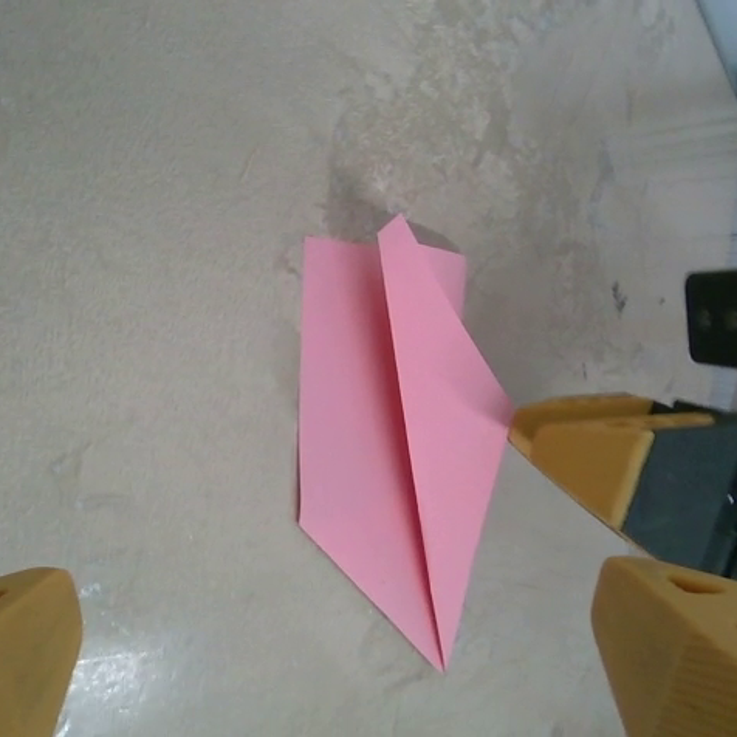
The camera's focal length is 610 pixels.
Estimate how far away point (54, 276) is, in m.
0.148
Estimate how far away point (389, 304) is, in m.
0.230
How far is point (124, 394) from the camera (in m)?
0.164
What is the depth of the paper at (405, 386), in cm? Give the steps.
Real size ≈ 17.2 cm
Endpoints: (399, 629), (410, 232)
Apparent size = √((410 − 399)² + (629 − 232)²) = 397 px
Depth = focal length × real size / apparent size = 610 × 17.2 / 397 = 26.4 cm
